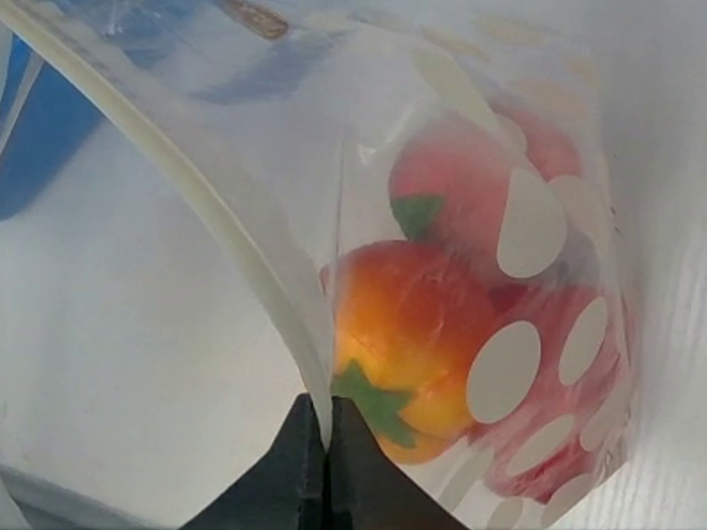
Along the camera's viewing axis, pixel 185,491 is forty-three centimetres out.
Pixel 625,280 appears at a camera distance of thirty-three centimetres.
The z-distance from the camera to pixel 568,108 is thirty-two centimetres.
